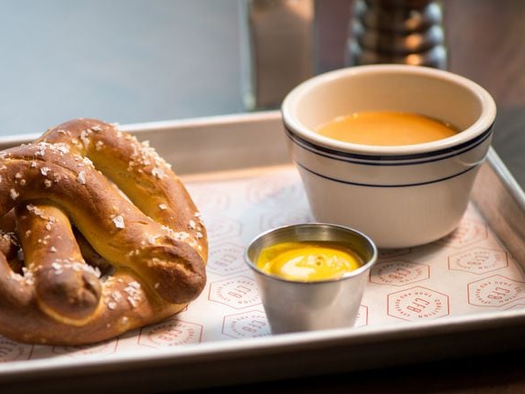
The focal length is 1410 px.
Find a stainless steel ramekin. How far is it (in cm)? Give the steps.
Position in the image: (313, 294)
Endpoints: (264, 305), (376, 248)
Size in the image = sqrt((376 - 264)^2 + (305 - 248)^2) = 126 px
Actual size ≈ 5.7 cm
Distance from the camera = focal length * actual size / size in the image = 1410 * 5.7 / 126 = 63.8 cm
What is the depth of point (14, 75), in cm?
99.3
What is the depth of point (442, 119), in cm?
75.5
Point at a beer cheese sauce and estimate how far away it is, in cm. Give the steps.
Position in the image: (386, 127)
Endpoints: (317, 129), (456, 131)
Size in the image = sqrt((456 - 317)^2 + (131 - 129)^2) = 139 px
Actual size ≈ 7.4 cm
Distance from the camera = focal length * actual size / size in the image = 1410 * 7.4 / 139 = 75.1 cm
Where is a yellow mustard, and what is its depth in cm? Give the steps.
Position in the image: (307, 260)
Endpoints: (257, 260), (360, 261)
Size in the image = sqrt((360 - 257)^2 + (261 - 260)^2) = 103 px
Actual size ≈ 4.8 cm
Distance from the camera = focal length * actual size / size in the image = 1410 * 4.8 / 103 = 65.7 cm
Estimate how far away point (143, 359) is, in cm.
60.3
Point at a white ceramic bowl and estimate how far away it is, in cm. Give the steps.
Position in the image: (390, 172)
Endpoints: (287, 137), (482, 161)
Size in the image = sqrt((482 - 287)^2 + (161 - 137)^2) = 196 px
Actual size ≈ 9.9 cm
Distance from the camera = focal length * actual size / size in the image = 1410 * 9.9 / 196 = 71.2 cm
